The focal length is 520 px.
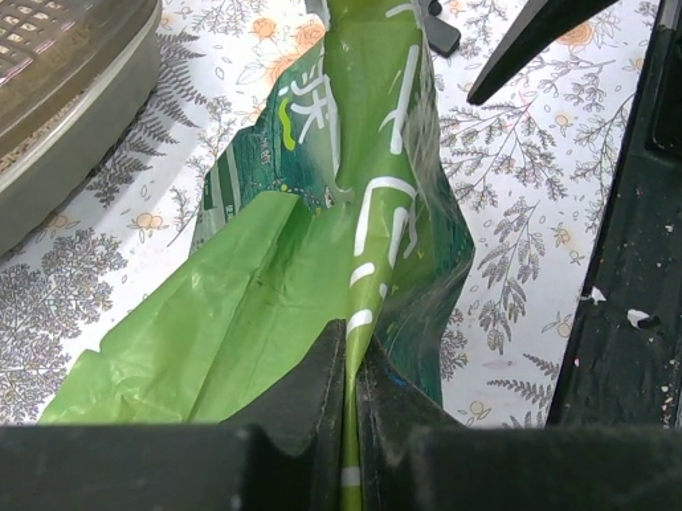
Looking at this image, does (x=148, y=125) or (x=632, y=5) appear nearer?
(x=148, y=125)

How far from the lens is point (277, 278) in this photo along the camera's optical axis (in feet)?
0.562

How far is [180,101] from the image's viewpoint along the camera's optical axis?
0.376 meters

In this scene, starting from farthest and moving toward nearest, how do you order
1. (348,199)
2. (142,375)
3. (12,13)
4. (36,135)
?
(12,13) > (36,135) > (348,199) > (142,375)

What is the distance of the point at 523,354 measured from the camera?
11.72 inches

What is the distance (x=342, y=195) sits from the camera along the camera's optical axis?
177 millimetres

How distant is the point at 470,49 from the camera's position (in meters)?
0.402

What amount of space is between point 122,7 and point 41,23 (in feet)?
0.147

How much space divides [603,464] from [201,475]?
0.025m

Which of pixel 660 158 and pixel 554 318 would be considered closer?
pixel 554 318

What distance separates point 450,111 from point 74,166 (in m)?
0.251

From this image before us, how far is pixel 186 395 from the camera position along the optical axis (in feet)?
0.473

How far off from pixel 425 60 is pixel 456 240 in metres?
0.068

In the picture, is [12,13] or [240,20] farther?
[240,20]

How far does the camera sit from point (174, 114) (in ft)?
1.216

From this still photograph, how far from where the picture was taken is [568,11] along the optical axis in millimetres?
142

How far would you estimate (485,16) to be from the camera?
41.8cm

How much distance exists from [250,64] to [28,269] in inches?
8.19

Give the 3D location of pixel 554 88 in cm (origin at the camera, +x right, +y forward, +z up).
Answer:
(16.0, 38.7, 12.6)

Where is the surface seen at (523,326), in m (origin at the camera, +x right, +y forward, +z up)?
(0.109, 0.305, -0.042)

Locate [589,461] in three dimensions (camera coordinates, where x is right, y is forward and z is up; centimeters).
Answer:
(1.6, 3.2, -1.3)

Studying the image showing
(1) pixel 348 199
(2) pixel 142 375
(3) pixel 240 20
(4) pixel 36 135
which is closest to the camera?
(2) pixel 142 375

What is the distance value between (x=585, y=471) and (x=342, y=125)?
14.8cm
